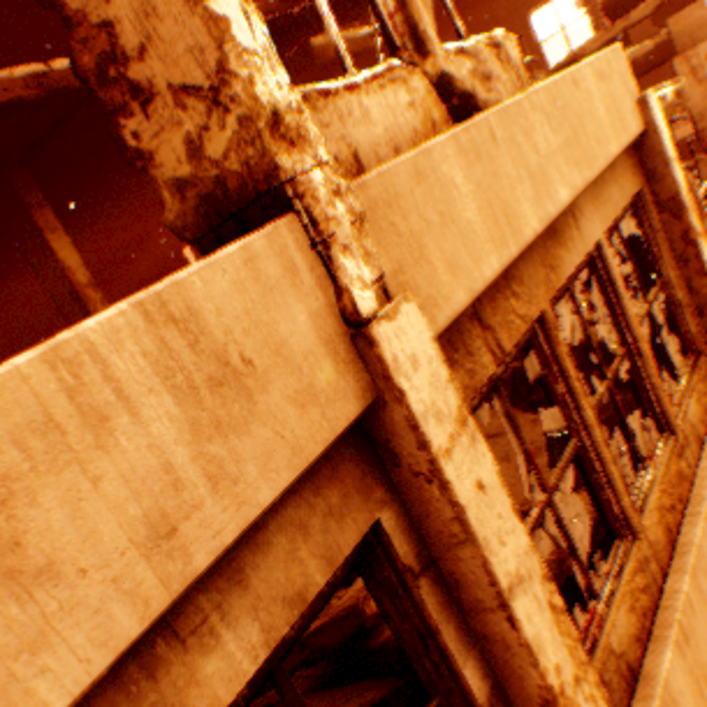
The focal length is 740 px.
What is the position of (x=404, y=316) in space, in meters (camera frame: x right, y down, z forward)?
(0.17, -0.11, 2.81)

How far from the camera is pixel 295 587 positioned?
2.21 metres

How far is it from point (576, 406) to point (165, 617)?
10.6 ft

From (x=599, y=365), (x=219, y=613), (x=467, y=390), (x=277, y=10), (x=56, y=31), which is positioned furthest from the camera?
(x=56, y=31)

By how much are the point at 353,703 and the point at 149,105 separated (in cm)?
374

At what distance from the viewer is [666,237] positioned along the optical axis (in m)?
6.94

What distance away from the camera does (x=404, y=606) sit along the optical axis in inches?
106

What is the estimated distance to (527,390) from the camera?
8.21m

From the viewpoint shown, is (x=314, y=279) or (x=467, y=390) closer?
(x=314, y=279)

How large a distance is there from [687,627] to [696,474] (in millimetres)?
1656

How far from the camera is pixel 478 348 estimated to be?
364 centimetres

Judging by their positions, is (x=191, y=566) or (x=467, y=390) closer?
(x=191, y=566)

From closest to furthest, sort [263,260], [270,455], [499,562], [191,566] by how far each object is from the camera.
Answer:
[191,566], [270,455], [263,260], [499,562]

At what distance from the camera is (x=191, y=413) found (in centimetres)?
195

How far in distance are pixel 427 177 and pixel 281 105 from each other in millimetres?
966

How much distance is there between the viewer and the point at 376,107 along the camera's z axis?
356 cm

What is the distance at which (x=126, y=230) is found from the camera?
848 inches

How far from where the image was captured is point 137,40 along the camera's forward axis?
8.44 feet

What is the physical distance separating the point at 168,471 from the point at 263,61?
1457mm

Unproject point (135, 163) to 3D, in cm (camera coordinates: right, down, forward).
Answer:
(-79, -65, 277)

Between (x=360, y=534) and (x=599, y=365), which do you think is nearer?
(x=360, y=534)

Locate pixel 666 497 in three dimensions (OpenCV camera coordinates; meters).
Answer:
(2.10, 1.02, 5.19)

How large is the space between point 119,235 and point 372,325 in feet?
67.0
